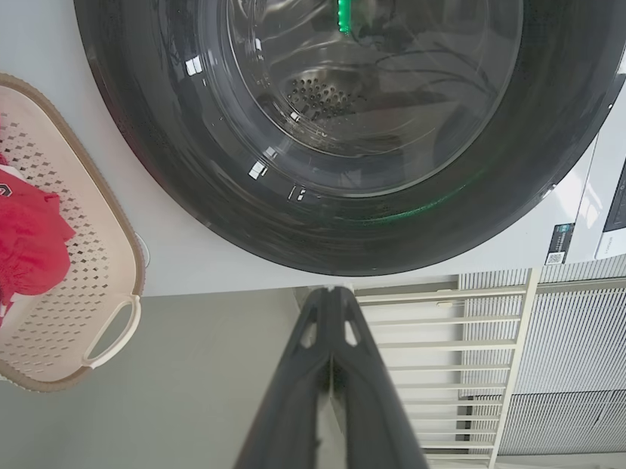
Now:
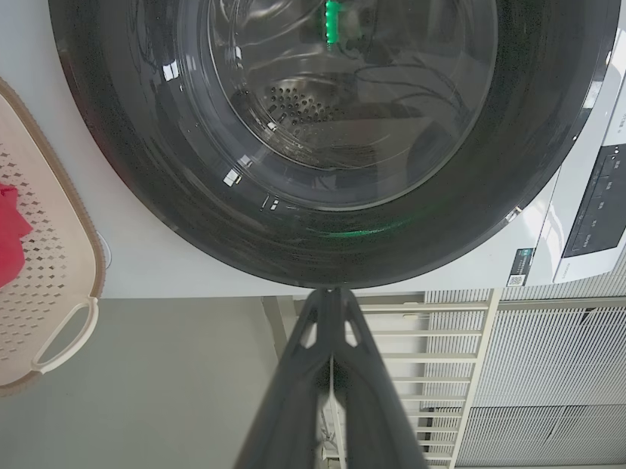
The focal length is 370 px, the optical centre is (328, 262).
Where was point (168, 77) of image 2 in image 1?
[191, 72]
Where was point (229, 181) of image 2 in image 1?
[254, 174]
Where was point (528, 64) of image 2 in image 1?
[557, 28]
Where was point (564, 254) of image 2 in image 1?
[606, 227]
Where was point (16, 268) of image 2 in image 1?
[63, 271]
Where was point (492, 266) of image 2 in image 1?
[529, 244]
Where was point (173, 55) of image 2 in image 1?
[195, 49]
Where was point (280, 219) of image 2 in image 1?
[308, 209]
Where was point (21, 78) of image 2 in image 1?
[55, 89]
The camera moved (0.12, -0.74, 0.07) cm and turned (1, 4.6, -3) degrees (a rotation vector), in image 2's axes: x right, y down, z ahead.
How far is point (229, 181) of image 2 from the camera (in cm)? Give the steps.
In image 1: (254, 174)
Lens distortion: small
Corrected for the turn = (254, 174) rotated by (-1, -4.6, 3) degrees = (228, 175)
Shift in y = 175 - 181 = -6 px, too small to triangulate
Depth ≈ 46.0 cm
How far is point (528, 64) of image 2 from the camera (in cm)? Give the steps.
In image 1: (557, 28)
Lens distortion: too large to triangulate
Depth ≈ 34.1 cm
